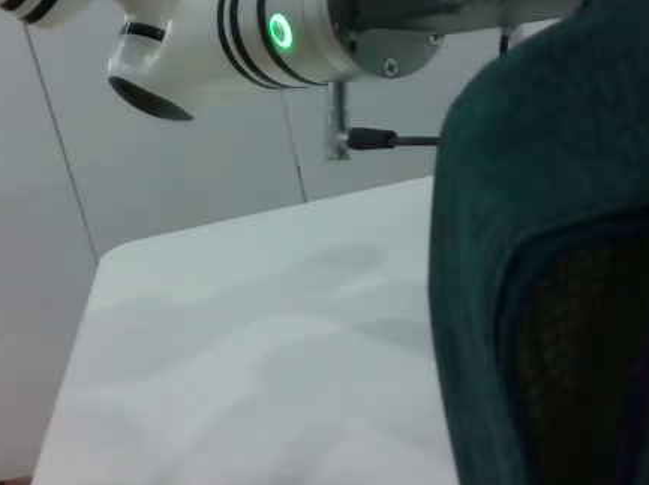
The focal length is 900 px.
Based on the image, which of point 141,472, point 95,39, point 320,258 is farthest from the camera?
point 95,39

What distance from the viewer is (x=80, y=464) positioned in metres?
0.434

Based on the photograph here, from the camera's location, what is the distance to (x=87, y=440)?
17.87 inches

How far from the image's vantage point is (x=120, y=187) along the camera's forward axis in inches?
59.93

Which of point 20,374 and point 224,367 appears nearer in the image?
point 224,367

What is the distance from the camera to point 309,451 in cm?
41.8

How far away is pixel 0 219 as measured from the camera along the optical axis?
5.034ft

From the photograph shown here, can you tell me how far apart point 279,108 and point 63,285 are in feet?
1.634

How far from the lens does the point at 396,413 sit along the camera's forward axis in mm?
436

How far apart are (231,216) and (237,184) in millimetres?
59

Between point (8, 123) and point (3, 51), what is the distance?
0.118 metres

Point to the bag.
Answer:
[550, 294]

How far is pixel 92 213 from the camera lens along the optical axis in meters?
1.537

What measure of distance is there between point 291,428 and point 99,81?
112.8cm

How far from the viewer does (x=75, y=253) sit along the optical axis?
5.138ft

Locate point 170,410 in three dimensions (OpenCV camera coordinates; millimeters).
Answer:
(-80, 87, 471)

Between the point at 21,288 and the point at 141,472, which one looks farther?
the point at 21,288

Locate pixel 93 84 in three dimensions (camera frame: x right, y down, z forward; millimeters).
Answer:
(-375, -257, 1454)
